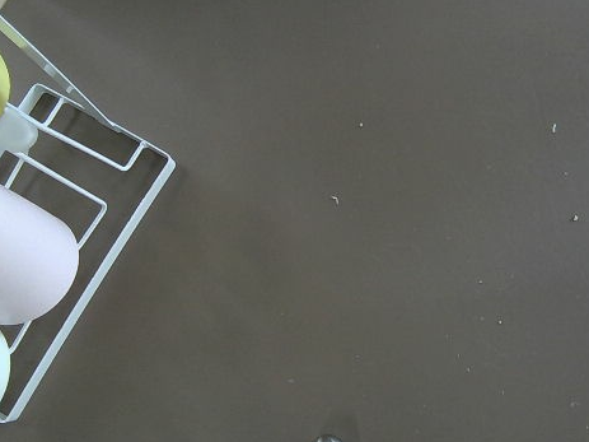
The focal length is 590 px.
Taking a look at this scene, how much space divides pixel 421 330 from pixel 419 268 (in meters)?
0.046

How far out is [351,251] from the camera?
442 mm

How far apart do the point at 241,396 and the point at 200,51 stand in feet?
0.902

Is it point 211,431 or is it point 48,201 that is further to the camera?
point 48,201

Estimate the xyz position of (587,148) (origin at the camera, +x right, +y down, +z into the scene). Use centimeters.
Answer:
(22.1, -5.5, 44.6)

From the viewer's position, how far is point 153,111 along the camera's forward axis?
0.479m

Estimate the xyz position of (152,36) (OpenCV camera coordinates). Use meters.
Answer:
(-0.118, -0.152, 0.494)

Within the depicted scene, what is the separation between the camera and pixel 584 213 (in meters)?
0.436

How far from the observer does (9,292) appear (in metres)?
0.329

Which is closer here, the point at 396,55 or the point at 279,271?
the point at 279,271

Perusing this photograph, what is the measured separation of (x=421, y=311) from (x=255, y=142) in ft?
0.597

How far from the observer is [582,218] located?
435 millimetres

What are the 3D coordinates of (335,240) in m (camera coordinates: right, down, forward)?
(0.031, 0.014, 0.445)

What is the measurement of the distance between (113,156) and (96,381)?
17.3 cm

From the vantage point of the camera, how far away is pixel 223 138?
1.542 feet

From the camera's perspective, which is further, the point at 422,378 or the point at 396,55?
the point at 396,55

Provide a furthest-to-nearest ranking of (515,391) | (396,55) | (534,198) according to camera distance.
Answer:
1. (396,55)
2. (534,198)
3. (515,391)

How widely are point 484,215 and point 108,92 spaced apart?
12.31 inches

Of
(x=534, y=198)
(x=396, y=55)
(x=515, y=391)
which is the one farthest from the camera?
(x=396, y=55)

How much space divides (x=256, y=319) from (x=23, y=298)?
16.3 centimetres

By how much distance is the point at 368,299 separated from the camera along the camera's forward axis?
43.4 cm

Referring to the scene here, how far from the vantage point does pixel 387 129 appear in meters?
0.461

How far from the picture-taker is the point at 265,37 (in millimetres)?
486
